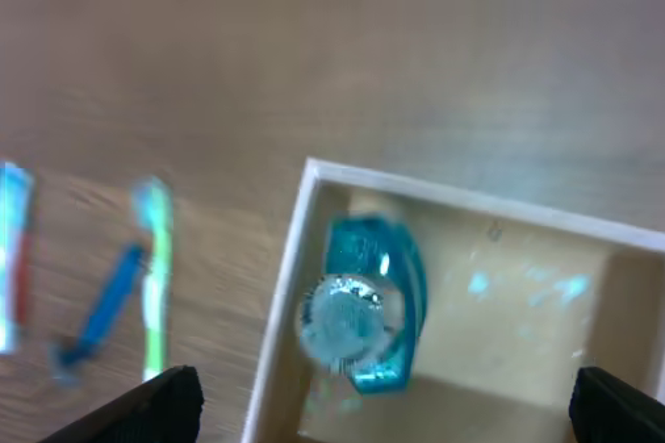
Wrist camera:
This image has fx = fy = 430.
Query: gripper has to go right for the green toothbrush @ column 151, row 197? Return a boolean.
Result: False
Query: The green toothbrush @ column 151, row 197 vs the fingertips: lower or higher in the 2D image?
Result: Higher.
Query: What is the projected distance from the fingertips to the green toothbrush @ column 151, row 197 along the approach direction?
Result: 24.1 centimeters.
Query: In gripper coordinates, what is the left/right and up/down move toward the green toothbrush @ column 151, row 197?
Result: 18.0 centimeters left, then 4.0 centimeters down.
